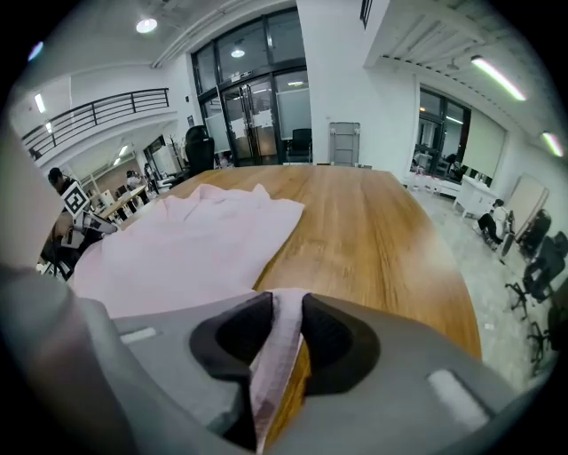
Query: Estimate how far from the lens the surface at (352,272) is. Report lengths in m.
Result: 0.143 m
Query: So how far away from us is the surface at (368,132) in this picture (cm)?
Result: 226.7 cm
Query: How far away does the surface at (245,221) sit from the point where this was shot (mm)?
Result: 226 mm
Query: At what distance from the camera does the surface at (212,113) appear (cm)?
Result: 321.7 cm
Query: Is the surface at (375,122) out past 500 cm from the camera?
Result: no
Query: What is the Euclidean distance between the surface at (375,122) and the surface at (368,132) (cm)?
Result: 28.9 cm
